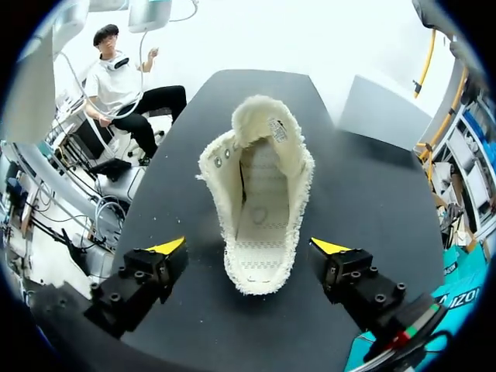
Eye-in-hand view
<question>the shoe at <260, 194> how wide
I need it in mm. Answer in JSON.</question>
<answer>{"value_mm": 89}</answer>
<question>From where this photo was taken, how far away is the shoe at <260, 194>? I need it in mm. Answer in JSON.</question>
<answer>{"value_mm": 221}</answer>
